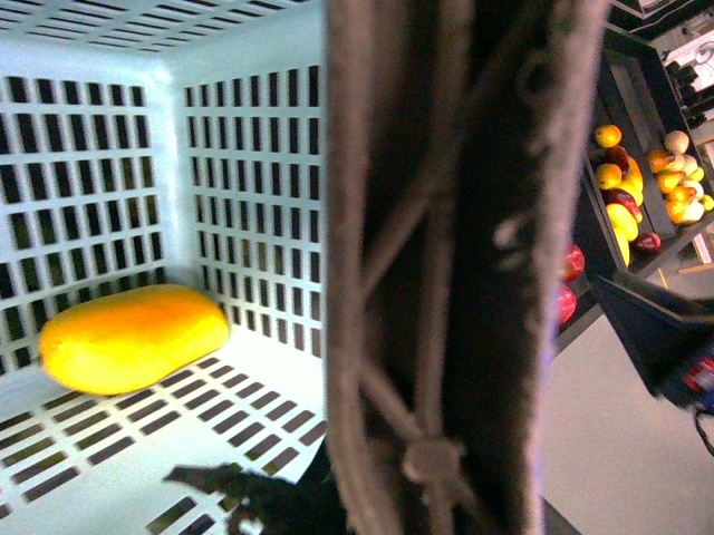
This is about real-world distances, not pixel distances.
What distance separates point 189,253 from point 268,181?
100mm

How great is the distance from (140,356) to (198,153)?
0.449ft

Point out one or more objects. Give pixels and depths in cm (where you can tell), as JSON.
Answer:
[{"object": "mango", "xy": [129, 337], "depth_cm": 27.1}, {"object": "blurred handle", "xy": [446, 279]}]

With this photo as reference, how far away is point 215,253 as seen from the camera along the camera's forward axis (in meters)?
0.315

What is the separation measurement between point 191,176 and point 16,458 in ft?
0.634

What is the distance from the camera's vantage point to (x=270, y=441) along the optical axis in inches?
10.04

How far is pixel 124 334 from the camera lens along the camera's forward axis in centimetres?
27.0

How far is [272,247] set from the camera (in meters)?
0.281

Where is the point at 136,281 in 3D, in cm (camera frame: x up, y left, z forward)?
(-0.6, 15.7, 31.7)

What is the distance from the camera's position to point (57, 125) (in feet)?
0.839

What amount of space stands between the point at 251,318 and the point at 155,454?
0.350ft

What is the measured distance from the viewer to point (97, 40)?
235mm

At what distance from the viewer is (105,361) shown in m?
0.261

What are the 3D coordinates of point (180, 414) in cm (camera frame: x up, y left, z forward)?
(-8.6, 10.8, 27.1)

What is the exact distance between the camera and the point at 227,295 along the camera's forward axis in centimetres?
32.7
